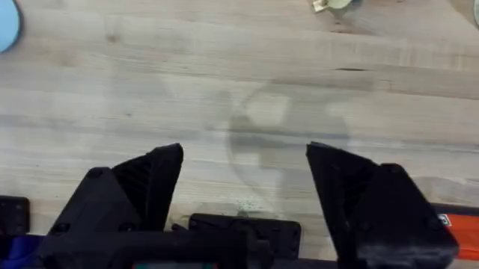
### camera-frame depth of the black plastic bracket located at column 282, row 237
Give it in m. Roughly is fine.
approx. 0.49 meters

